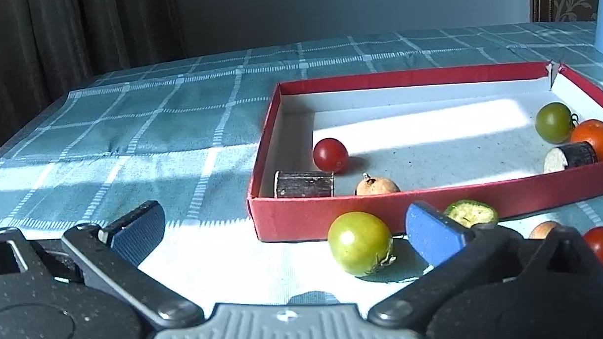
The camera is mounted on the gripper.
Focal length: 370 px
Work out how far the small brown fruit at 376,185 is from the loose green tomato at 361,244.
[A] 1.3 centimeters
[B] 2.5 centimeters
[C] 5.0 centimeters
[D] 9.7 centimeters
C
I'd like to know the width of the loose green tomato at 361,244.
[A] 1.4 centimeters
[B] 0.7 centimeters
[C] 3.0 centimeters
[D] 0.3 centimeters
C
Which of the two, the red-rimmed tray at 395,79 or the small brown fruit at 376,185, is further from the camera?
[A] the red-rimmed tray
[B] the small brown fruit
A
